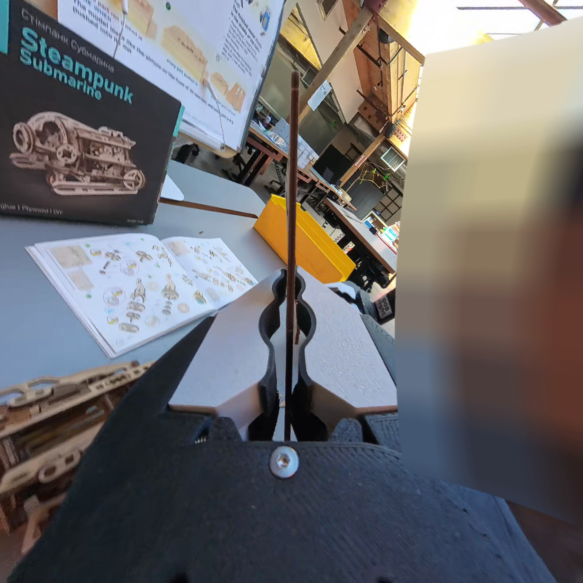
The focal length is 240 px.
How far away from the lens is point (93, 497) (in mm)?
49

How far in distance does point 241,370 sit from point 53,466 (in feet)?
0.365

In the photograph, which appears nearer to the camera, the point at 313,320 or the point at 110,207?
the point at 313,320

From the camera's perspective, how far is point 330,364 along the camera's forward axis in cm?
7.5

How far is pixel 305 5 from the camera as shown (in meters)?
4.307

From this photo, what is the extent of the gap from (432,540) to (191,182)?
692 mm

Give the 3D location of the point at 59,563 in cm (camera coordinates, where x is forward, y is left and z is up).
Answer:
(3.9, 3.7, -4.3)

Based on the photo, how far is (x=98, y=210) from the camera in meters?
0.302

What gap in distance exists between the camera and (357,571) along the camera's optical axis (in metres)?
0.038

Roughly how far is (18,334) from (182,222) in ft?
1.008

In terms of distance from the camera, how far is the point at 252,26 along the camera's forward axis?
38.9 centimetres

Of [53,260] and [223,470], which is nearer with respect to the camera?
[223,470]

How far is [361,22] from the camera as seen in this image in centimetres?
377.3

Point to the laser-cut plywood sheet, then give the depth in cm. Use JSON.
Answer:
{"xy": [292, 176], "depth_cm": 9.6}

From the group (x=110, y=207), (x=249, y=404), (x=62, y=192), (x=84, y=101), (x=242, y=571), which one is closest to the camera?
(x=242, y=571)

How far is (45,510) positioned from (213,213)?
0.540 m

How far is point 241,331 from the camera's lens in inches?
3.48

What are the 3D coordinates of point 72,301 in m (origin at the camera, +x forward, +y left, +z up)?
(0.237, 0.213, -0.010)
